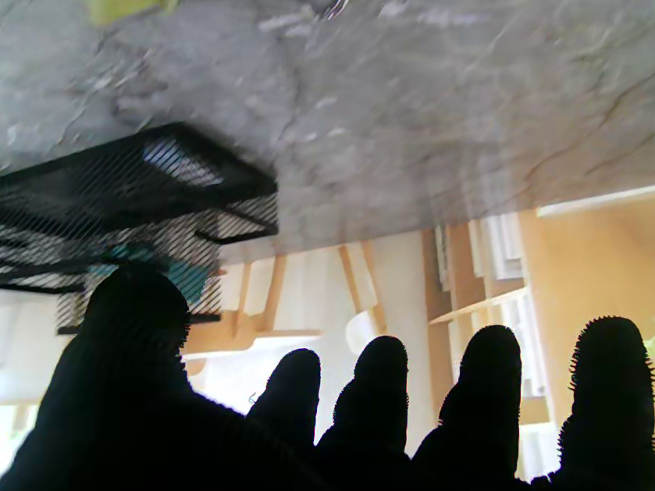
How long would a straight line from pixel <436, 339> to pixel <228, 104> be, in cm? 32.8
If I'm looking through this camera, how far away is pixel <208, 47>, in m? 0.178
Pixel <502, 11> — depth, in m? 0.166
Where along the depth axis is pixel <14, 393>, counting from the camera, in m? 0.740
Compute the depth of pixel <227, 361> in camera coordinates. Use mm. 550
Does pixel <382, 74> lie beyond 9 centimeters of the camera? Yes
